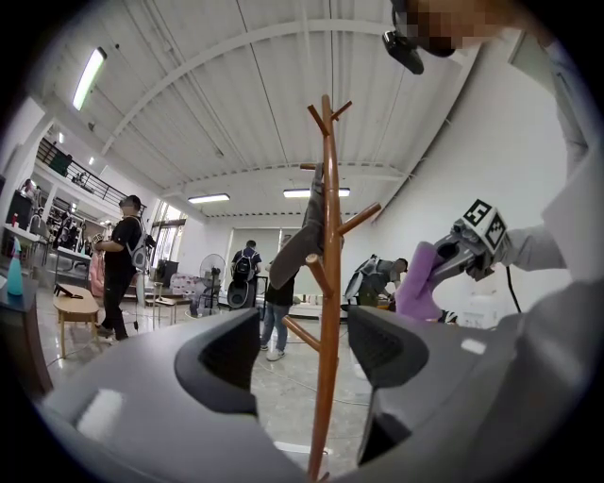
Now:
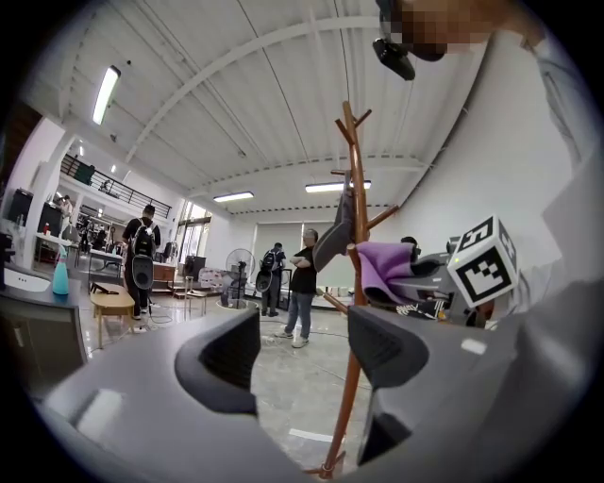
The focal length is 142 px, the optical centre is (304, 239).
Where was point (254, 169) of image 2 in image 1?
[231, 170]
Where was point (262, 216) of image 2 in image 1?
[239, 220]
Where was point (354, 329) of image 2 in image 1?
on the gripper
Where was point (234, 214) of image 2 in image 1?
[209, 217]
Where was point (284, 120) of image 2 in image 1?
[265, 121]
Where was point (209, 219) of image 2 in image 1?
[183, 221]
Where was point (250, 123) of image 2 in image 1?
[230, 121]
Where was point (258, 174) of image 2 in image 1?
[235, 175]
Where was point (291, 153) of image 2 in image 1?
[270, 155]
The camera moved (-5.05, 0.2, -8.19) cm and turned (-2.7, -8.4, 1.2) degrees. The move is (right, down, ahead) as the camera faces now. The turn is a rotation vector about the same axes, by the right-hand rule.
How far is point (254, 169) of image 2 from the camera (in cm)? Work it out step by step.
In image 1: (231, 170)
Lens distortion: too large to triangulate
Depth by eye ~ 255.1 cm
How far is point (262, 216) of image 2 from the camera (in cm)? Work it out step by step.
In image 1: (239, 220)
Lens distortion: small
With the camera's turn undone = (239, 220) rotated by (2.7, 8.4, -1.2) degrees = (262, 215)
Parallax in y = 215 - 216 = -1 px, too small to triangulate
Depth by eye ~ 444.8 cm
